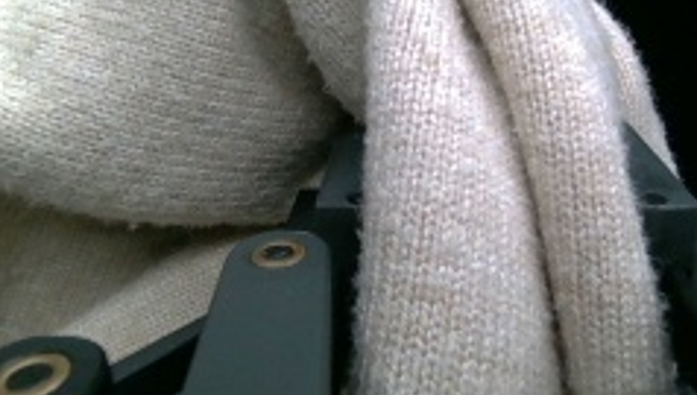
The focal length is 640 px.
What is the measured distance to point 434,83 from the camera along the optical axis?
0.075 meters

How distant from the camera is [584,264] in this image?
0.233 ft

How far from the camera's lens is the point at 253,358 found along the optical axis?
0.063 m

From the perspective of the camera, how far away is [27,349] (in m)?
0.068

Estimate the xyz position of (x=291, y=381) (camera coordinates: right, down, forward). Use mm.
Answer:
(-5, 16, 59)

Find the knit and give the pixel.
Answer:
(253, 62)

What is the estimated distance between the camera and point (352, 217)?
0.281 feet

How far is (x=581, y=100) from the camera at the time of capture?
2.88 inches

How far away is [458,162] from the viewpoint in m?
0.072

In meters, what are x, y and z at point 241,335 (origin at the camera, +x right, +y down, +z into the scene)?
(-0.010, 0.013, 0.066)

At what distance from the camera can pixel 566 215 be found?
0.237ft
